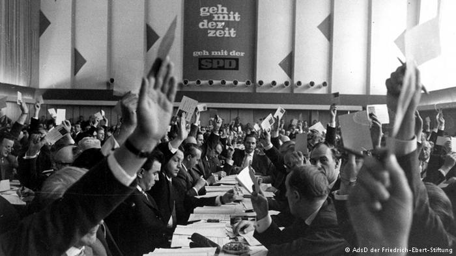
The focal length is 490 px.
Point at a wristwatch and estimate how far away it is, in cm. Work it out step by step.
Pixel: (136, 150)
Endpoints: (124, 143), (148, 157)
Apparent size = √((148 - 124)² + (157 - 143)²) = 28 px
Actual size ≈ 6.7 cm
Distance = focal length × actual size / apparent size = 490 × 6.7 / 28 = 117.2 cm
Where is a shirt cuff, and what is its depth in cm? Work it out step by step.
Pixel: (119, 171)
Endpoints: (107, 156), (130, 183)
Apparent size = √((130 - 107)² + (183 - 156)²) = 35 px
Actual size ≈ 8.7 cm
Distance = focal length × actual size / apparent size = 490 × 8.7 / 35 = 121.8 cm
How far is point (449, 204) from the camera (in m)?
1.563
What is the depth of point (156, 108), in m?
1.237
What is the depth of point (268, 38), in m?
1.652
